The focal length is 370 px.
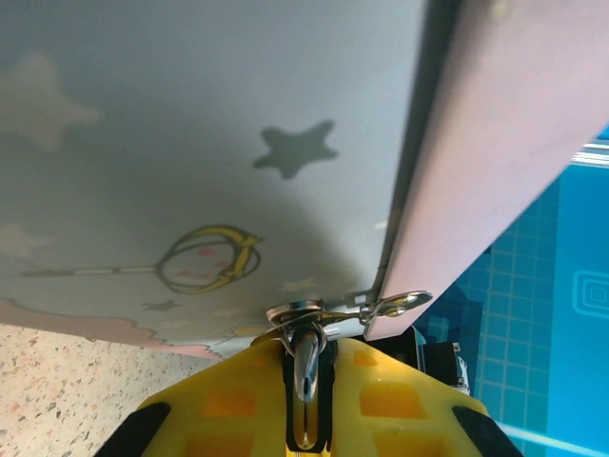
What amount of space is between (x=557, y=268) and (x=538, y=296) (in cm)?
6.1

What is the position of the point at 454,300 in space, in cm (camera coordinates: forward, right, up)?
(65.3, 26.6, -12.8)

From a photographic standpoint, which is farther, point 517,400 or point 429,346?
point 517,400

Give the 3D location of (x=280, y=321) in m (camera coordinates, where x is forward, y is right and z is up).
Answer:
(0.082, -0.005, -0.021)

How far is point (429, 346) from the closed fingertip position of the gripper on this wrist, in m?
0.134

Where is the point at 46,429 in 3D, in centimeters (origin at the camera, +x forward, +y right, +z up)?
(13.0, -9.1, -7.1)

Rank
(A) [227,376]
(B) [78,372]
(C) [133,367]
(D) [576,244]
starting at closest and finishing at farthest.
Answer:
(A) [227,376] < (B) [78,372] < (C) [133,367] < (D) [576,244]

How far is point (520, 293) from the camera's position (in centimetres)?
63.9

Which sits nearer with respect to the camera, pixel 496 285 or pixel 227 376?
pixel 227 376

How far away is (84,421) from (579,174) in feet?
2.677

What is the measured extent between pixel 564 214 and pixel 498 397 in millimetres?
344

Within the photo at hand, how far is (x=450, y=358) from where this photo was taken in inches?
7.84

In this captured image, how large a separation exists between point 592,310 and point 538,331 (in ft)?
0.312

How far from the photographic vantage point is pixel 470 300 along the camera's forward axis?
0.649 meters

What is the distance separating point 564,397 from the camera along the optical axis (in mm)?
586

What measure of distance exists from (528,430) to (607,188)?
44.6cm

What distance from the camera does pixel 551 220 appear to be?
66.4cm

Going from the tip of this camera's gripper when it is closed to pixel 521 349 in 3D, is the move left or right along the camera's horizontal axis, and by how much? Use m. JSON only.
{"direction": "right", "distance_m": 0.363}

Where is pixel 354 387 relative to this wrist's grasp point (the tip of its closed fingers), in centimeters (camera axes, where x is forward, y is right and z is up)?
(-2.5, 0.8, 0.5)

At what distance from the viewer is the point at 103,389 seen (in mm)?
155

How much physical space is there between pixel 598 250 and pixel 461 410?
29.67 inches

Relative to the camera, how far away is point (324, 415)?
0.233ft

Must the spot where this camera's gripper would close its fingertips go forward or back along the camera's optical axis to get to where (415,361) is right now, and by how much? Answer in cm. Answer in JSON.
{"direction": "forward", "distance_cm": 10.5}

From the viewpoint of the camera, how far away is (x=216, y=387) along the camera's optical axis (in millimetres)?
69

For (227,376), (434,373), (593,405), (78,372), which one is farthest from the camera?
(593,405)

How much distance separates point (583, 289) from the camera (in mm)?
624

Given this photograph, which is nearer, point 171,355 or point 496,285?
point 171,355
